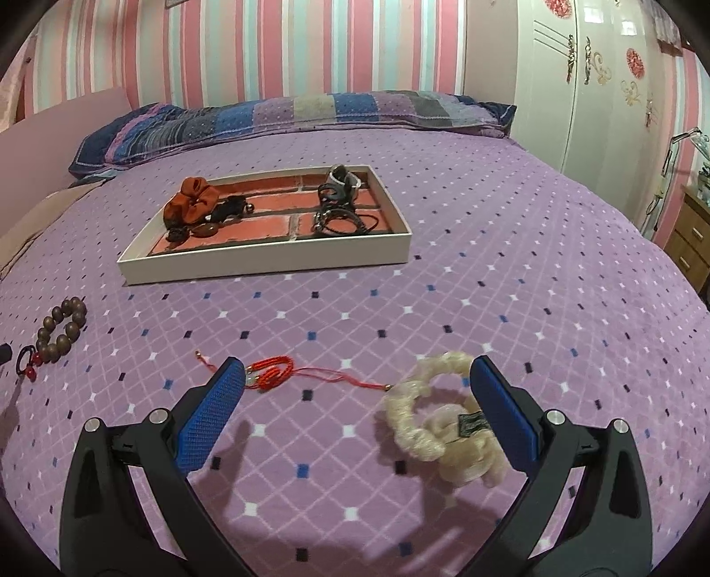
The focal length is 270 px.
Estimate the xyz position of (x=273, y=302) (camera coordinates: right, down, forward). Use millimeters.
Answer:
(-71, 17, 233)

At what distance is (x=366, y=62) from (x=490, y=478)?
1.812m

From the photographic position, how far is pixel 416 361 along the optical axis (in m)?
0.184

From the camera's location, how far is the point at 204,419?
0.072 m

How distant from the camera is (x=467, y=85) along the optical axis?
1.283 metres

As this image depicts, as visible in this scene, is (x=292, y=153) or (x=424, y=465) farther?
(x=292, y=153)

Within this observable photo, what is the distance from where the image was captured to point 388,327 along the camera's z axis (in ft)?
0.693

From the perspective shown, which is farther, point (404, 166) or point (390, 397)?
point (404, 166)

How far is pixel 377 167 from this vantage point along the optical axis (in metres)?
0.530

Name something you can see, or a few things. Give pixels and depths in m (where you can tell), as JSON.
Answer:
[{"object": "red string bracelet", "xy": [274, 373]}, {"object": "bed", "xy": [489, 288], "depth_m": 0.243}, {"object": "patchwork pillow", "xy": [289, 115], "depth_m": 0.904}, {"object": "cream scrunchie", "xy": [438, 420], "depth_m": 0.144}, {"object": "orange scrunchie", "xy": [188, 203], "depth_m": 0.329}, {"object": "white wardrobe", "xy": [600, 88]}]

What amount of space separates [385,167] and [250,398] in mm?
497

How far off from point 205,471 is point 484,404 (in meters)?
0.153

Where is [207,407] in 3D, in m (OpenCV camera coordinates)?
(-0.049, 0.042, 0.076)

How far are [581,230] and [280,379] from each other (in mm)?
506

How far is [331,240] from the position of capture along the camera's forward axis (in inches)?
9.88

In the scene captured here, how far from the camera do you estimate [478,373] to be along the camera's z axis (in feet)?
0.325

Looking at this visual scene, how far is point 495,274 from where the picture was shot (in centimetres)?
26.0

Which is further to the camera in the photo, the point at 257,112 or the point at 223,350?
the point at 257,112
